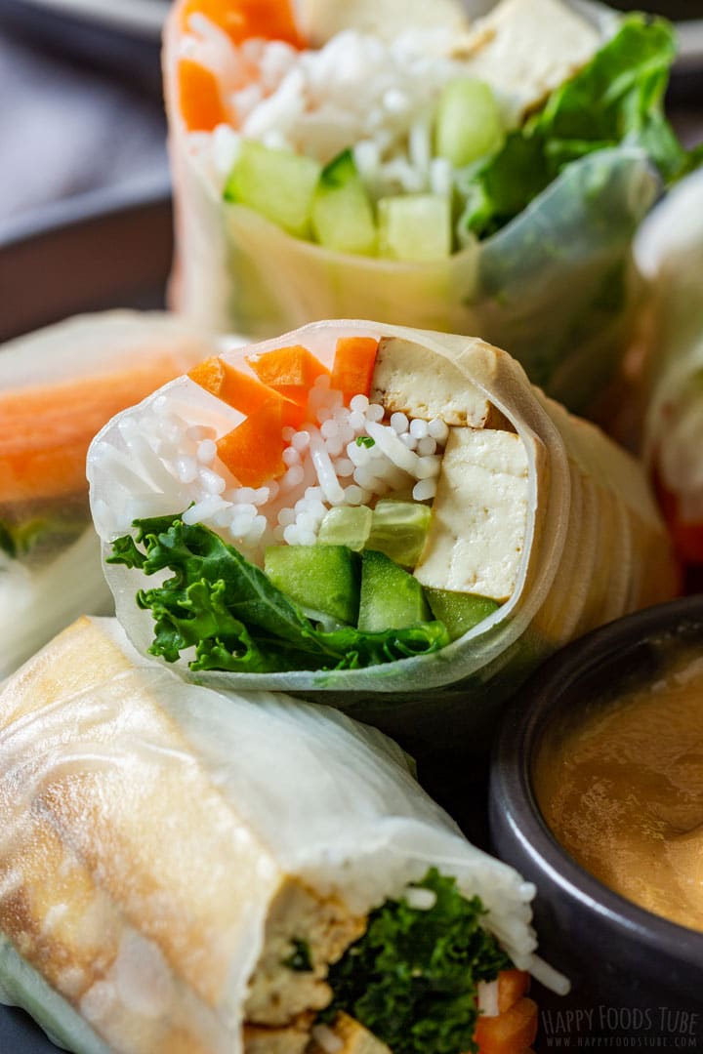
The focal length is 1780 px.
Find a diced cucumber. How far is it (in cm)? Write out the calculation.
Position in the image: (344, 209)
Edge pixels: (335, 157), (351, 252)
Apparent span = √((351 − 335)² + (252 − 157)²) = 96 px
Physical span ≈ 1.2 cm
Distance from the camera = focal length × physical span / apparent span = 1780 × 1.2 / 96 = 22.2 cm
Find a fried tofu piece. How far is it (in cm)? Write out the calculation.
Position in the image: (477, 514)
Edge pixels: (467, 592), (490, 430)
Apparent span = √((490 − 467)² + (592 − 430)²) = 164 px
Physical span ≈ 1.6 cm
Distance from the camera = focal length × physical span / apparent span = 1780 × 1.6 / 164 = 17.4 cm
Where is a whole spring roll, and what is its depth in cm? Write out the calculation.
Position in the image: (370, 524)
Edge pixels: (92, 503), (669, 549)
Apparent span = √((669 − 92)² + (549 − 503)²) = 579 px
Physical span ≈ 5.7 cm
Distance from the camera = focal length × physical span / apparent span = 1780 × 5.7 / 579 = 17.5 cm
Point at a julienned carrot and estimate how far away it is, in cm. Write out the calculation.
Position in the image: (242, 390)
Edge pixels: (194, 367), (303, 418)
Apparent span = √((303 − 194)² + (418 − 367)²) = 120 px
Physical span ≈ 1.2 cm
Distance from the camera = focal length × physical span / apparent span = 1780 × 1.2 / 120 = 17.8 cm
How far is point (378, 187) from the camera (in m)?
0.233
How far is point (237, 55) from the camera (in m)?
0.247
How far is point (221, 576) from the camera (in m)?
0.172
